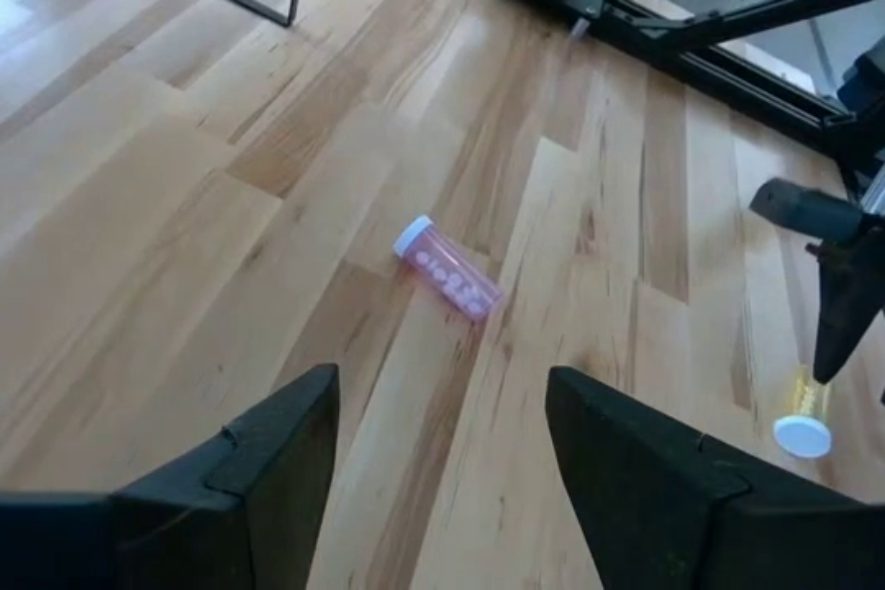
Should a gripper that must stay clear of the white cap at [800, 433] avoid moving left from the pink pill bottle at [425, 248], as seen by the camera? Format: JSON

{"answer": "no"}

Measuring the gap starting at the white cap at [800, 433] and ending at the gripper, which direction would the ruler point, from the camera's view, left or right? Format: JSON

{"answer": "left"}

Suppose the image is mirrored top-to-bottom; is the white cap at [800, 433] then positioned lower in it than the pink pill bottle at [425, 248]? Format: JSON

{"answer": "no"}

